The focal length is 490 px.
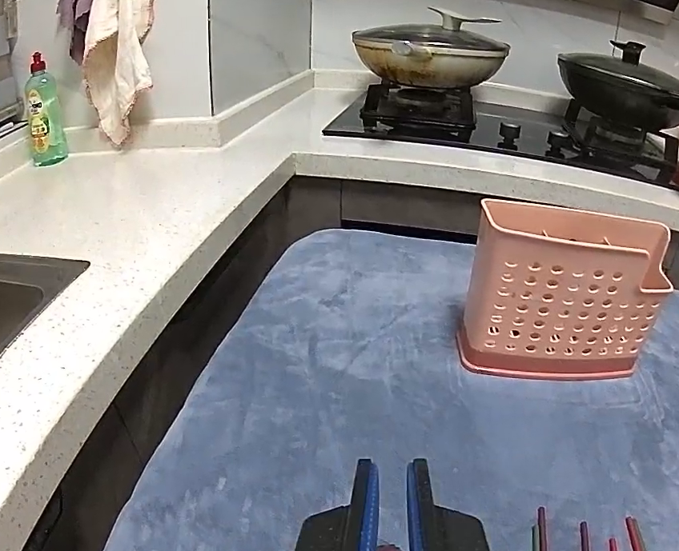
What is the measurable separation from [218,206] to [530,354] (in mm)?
405

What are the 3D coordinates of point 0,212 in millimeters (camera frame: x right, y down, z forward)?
(-549, -122, 656)

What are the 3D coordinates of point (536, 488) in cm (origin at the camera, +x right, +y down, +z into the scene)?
(14.7, 15.8, 32.3)

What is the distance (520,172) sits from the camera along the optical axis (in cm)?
74.6

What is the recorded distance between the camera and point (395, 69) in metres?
0.89

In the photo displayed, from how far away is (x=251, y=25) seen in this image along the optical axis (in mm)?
870

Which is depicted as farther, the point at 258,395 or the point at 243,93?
the point at 243,93

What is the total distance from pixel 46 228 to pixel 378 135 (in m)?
0.57

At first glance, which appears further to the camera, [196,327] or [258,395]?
[196,327]

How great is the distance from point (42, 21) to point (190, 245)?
0.67m

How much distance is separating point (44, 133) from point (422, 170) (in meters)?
0.71

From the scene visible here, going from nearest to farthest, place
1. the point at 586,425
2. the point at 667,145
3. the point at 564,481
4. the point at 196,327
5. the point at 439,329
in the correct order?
the point at 564,481 → the point at 586,425 → the point at 439,329 → the point at 196,327 → the point at 667,145

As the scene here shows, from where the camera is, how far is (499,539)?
0.947ft

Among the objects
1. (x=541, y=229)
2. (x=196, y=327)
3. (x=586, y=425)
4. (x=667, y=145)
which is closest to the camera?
(x=586, y=425)

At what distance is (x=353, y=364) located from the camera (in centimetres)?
44.2

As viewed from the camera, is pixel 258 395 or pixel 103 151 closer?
pixel 258 395

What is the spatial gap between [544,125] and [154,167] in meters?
0.82

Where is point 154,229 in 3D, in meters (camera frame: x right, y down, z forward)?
(-0.220, -0.060, 0.558)

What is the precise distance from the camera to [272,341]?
470mm

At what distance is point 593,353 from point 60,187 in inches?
31.43

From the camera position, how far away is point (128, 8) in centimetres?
67.7

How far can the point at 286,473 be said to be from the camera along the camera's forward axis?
341mm

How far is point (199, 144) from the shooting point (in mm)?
815
